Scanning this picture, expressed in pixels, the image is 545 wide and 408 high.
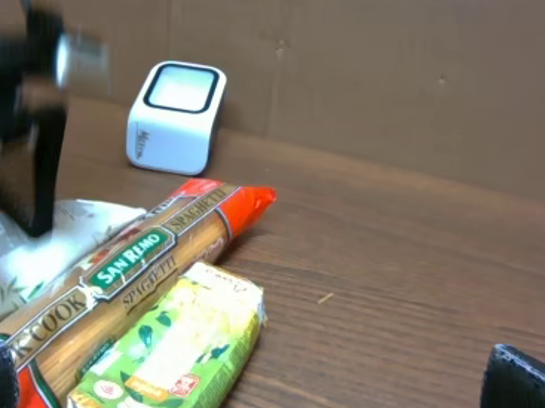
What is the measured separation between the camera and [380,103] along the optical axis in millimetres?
581

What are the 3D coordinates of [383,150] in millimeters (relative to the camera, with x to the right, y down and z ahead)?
(137, -66, 604)

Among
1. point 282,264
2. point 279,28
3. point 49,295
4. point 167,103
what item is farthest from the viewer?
point 279,28

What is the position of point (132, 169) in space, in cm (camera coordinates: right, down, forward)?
(-15.0, -3.7, 51.0)

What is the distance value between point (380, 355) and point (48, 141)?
25.2 cm

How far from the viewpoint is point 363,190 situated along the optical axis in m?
0.541

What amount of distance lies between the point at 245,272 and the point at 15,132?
8.28 inches

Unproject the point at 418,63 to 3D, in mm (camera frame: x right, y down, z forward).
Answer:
(164, -160, 551)

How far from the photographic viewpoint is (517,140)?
1.833ft

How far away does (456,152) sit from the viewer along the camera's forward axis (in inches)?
22.93

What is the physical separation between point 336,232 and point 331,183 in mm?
102

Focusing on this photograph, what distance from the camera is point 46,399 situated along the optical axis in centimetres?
23.6

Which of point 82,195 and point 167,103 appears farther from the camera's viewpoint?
point 167,103

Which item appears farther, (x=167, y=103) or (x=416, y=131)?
(x=416, y=131)

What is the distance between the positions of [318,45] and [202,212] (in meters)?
0.303

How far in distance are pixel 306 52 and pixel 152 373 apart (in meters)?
0.434

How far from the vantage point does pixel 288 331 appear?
0.342 metres

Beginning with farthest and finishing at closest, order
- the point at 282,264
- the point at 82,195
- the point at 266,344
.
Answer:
the point at 82,195, the point at 282,264, the point at 266,344

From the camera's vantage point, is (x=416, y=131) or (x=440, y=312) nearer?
(x=440, y=312)

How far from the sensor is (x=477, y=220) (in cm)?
51.9

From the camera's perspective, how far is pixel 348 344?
13.33 inches

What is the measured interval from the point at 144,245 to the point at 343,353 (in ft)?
0.499

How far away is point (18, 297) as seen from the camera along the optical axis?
0.298m
